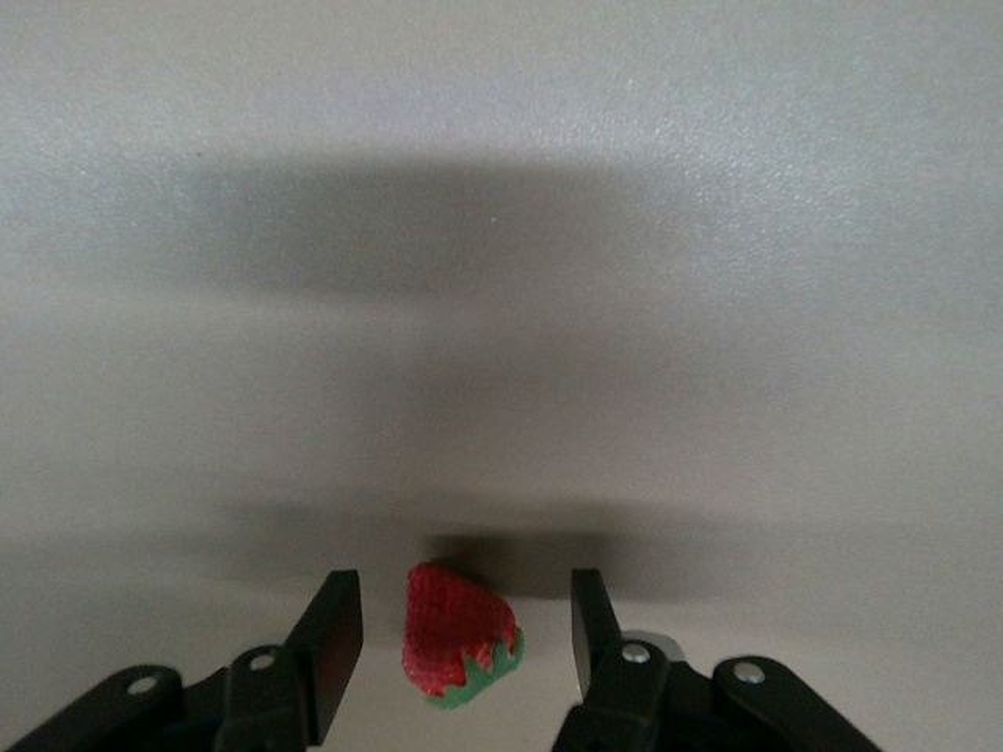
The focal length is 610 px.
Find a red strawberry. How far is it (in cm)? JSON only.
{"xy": [455, 643], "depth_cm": 15.3}
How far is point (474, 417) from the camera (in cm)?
15.8
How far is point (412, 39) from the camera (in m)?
0.135
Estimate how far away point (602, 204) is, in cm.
14.1
